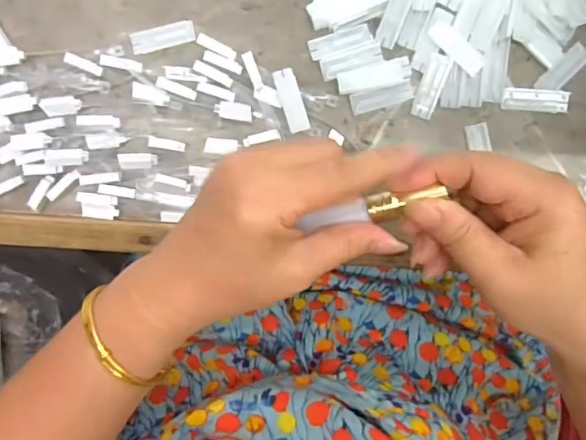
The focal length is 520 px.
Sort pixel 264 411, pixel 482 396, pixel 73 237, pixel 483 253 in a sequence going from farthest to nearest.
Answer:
pixel 482 396
pixel 73 237
pixel 264 411
pixel 483 253

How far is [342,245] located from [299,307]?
0.165 m

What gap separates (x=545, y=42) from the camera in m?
0.337

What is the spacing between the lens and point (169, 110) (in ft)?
1.120

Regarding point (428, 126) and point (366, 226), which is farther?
point (428, 126)

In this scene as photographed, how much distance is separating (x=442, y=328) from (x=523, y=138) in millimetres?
152

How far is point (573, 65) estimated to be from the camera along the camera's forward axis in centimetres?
34.1

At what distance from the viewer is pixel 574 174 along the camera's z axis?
1.169ft

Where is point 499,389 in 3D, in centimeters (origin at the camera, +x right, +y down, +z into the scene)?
(15.4, 12.6, 38.4)

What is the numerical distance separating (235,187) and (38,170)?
17.9cm

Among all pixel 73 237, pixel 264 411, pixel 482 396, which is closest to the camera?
pixel 264 411

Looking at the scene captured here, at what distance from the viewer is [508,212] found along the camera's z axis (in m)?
0.233

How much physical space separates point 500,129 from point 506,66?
42 mm

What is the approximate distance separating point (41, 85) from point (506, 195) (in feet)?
0.948

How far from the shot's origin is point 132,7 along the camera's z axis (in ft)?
1.108

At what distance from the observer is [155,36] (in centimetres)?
33.4

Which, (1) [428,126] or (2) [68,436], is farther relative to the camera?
(1) [428,126]

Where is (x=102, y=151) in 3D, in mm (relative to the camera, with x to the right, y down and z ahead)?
(-125, -45, 338)

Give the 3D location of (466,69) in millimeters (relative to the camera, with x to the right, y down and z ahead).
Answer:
(115, -99, 340)

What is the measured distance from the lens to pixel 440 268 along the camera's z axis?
0.873ft

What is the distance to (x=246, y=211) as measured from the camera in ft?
0.696

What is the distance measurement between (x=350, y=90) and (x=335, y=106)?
15 millimetres
